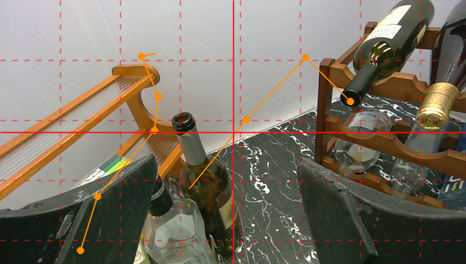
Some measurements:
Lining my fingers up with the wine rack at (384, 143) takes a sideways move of 26.8 centimetres to the right.
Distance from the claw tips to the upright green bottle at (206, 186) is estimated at 19.7 centimetres.
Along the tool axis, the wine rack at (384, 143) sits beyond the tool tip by 16.4 centimetres.
